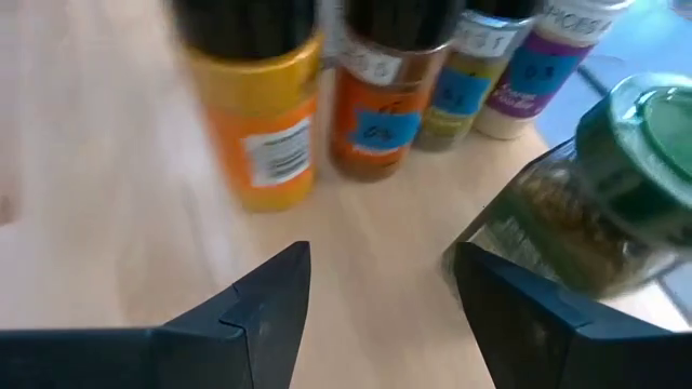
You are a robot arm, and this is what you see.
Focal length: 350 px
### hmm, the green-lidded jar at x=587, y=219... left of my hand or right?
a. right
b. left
a.

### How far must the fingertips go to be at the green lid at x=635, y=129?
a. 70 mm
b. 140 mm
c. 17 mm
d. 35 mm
a.

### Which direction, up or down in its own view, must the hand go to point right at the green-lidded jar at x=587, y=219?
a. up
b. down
a.

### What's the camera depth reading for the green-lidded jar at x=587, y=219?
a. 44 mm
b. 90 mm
b.

